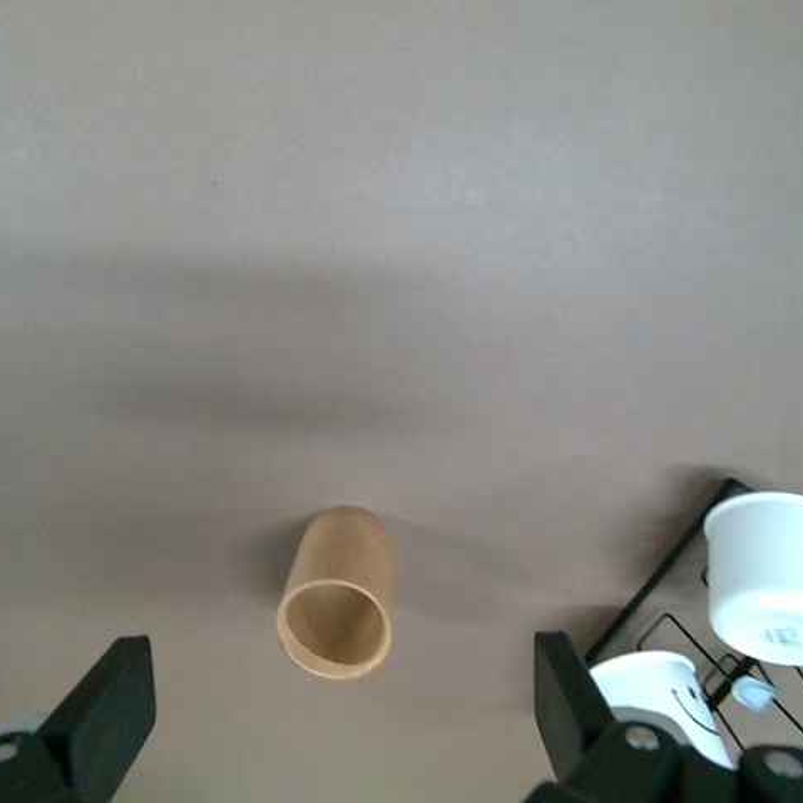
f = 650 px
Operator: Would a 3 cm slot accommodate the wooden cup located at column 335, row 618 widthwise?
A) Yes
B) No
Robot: B)
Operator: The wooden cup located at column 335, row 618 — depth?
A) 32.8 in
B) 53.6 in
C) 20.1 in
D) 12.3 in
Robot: C)
